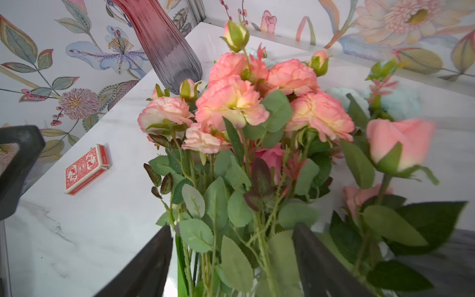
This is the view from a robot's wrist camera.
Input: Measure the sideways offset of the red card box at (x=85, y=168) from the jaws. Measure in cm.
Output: Something like 31.9 cm to the left.
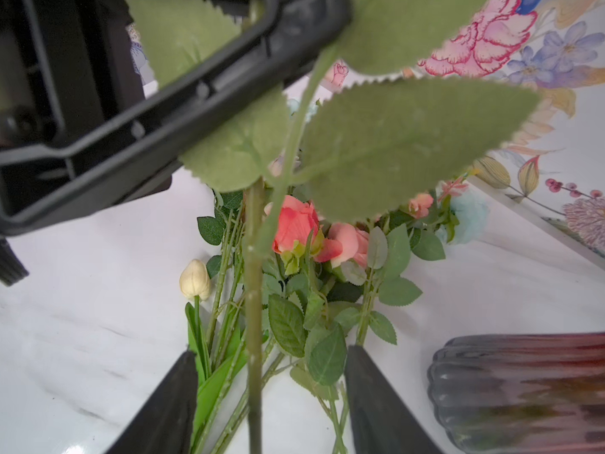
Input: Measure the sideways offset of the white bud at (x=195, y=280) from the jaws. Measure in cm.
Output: Something like 8.5 cm to the left.
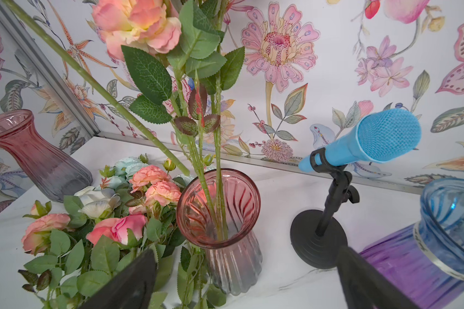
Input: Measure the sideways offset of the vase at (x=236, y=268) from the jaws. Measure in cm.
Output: Something like 1.5 cm to the left.
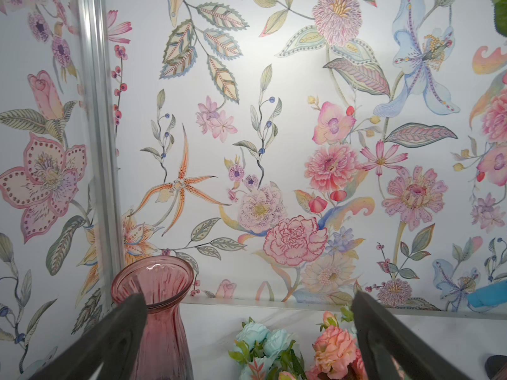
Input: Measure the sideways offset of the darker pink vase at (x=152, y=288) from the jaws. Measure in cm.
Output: Something like 14.1 cm to the left.
